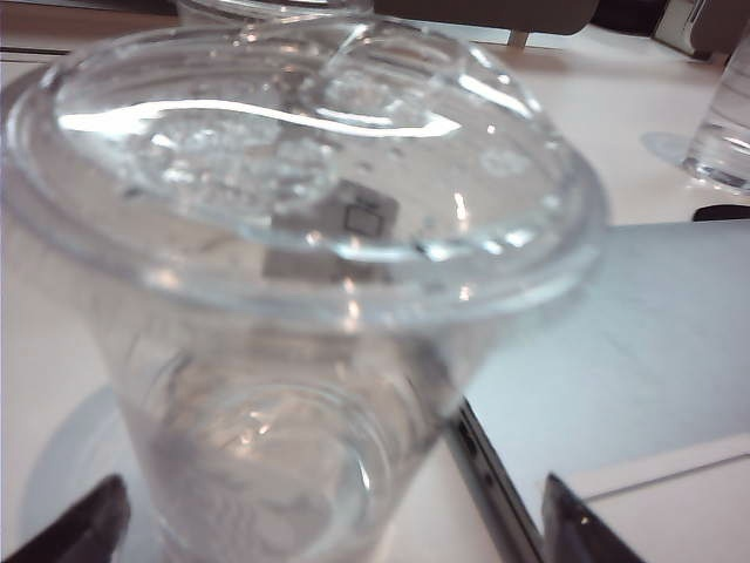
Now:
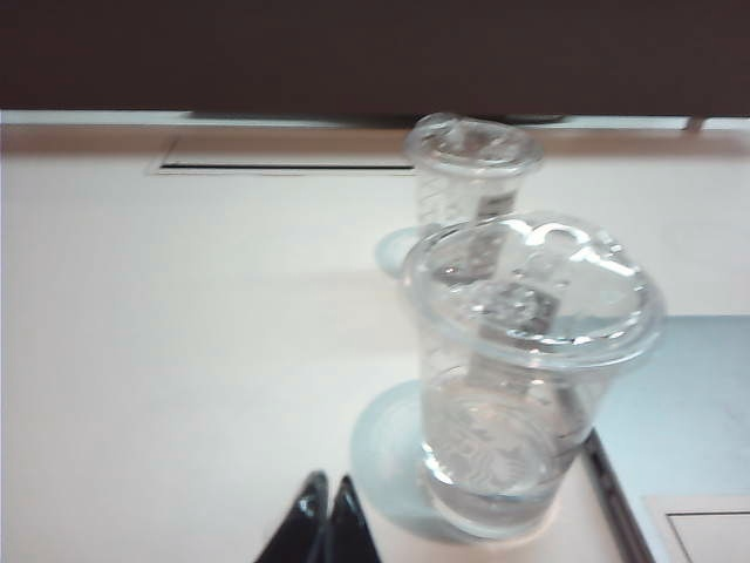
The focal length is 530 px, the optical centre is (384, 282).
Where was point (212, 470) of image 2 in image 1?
out of view
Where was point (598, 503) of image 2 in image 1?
[471, 497]
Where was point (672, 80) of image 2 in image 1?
out of view
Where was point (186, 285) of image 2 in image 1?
out of view
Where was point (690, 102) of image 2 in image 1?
[516, 10]
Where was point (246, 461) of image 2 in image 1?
out of view
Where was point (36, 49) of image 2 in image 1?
out of view
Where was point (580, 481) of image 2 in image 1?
[443, 467]
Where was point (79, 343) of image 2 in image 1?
out of view
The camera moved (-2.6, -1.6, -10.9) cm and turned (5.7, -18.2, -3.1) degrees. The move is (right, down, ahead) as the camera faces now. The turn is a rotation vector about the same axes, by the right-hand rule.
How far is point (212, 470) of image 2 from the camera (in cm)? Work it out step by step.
In image 1: out of view, so can't triangulate
Depth ≈ 27.2 cm
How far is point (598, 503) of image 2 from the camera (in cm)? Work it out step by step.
In image 1: (471, 497)
Lens distortion: small
Without the rotation = (471, 497) rotated by (-5.7, 18.2, 3.1) degrees = (654, 601)
Parallax in y = 601 − 503 = 98 px
Pixels from centre = 601 − 282 = 319 px
Depth = (focal length × move down − pixels from centre × move ahead) ÷ parallax = (530 × (-1.6) − 319 × (-10.9)) ÷ 98 = (-848 − (-3477.1)) ÷ 98 = 2629.1 ÷ 98 = 26.8 cm
